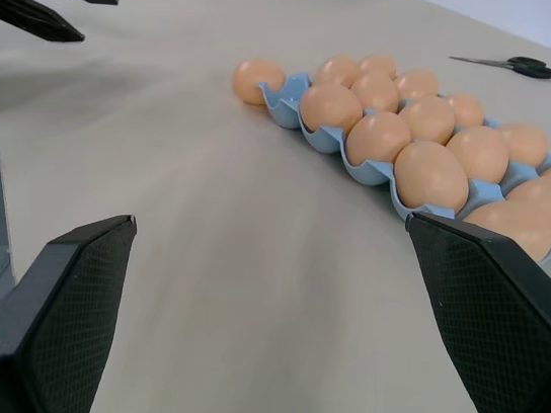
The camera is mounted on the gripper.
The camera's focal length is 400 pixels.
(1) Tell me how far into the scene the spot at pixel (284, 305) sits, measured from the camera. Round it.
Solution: approximately 21 cm
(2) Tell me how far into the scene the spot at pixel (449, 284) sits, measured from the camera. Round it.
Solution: approximately 9 cm
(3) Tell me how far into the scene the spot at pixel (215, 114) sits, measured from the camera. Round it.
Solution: approximately 36 cm
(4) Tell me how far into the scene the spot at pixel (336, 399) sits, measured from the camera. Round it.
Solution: approximately 17 cm
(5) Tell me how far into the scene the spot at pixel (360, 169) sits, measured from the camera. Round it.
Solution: approximately 28 cm
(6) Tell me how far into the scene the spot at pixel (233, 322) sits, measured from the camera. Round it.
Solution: approximately 20 cm
